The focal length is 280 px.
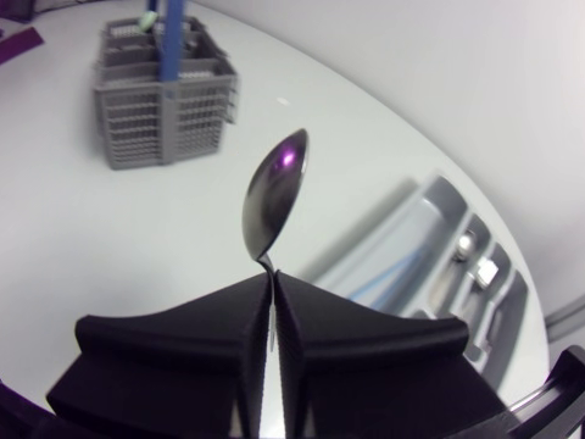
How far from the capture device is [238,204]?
1.036 ft

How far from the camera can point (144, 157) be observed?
0.932 ft

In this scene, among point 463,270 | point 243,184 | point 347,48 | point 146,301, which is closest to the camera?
point 146,301

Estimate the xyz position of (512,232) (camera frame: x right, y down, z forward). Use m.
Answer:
(0.606, 0.044, 0.584)

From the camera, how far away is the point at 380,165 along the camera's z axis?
17.95 inches

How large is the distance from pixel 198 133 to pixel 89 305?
0.720 feet

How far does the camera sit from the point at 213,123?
295 millimetres

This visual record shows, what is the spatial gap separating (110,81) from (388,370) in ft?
1.099

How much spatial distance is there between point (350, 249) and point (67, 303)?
0.318m

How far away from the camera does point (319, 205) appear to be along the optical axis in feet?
1.169

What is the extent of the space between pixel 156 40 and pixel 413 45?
53.0 cm

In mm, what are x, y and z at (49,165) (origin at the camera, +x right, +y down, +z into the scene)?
(-307, -65, 246)

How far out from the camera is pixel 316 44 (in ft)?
2.042

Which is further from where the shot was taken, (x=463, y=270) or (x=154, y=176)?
(x=463, y=270)

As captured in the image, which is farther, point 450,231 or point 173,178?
point 450,231

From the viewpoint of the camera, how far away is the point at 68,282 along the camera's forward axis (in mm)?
198

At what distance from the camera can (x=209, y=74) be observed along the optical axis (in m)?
0.289

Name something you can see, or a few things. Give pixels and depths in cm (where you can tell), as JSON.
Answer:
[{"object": "shiny metal spoon", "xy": [272, 194]}, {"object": "organizer", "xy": [410, 244], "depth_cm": 37.1}]
